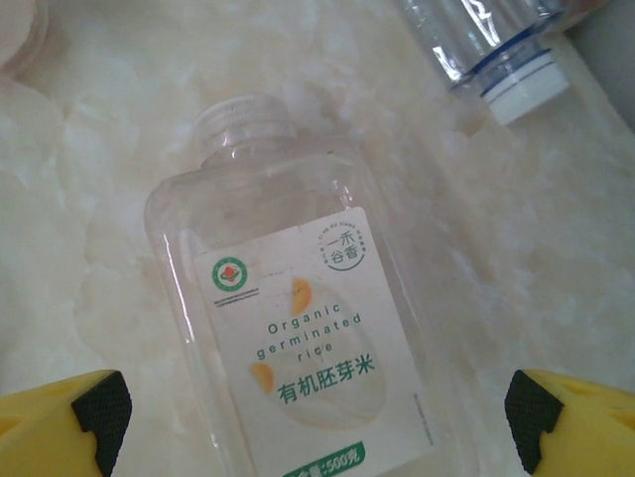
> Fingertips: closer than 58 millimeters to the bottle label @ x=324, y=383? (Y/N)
Y.
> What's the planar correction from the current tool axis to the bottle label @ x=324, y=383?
2 millimeters right / 24 millimeters down.
